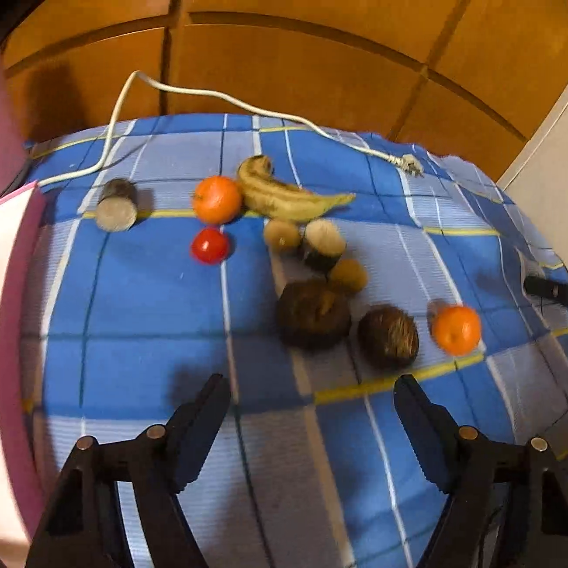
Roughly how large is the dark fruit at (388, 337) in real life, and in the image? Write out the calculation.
Real size ≈ 4.3 cm
Edge pixels: (380, 305), (396, 368)
Size in pixels = √((396 − 380)² + (368 − 305)²) = 65 px
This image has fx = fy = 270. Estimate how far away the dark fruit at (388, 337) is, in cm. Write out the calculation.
Depth = focal length × real size ÷ size in pixels = 270 × 4.3 ÷ 65 = 17.9 cm
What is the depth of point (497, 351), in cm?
22.1
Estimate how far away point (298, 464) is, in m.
0.13
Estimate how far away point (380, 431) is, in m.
0.15
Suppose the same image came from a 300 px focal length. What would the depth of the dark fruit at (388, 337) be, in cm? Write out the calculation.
Depth = focal length × real size ÷ size in pixels = 300 × 4.3 ÷ 65 = 19.8 cm
